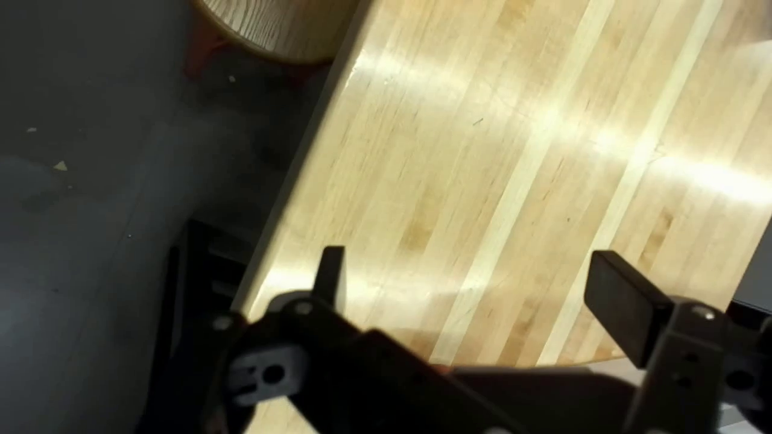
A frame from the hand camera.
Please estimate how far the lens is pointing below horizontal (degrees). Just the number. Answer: 64
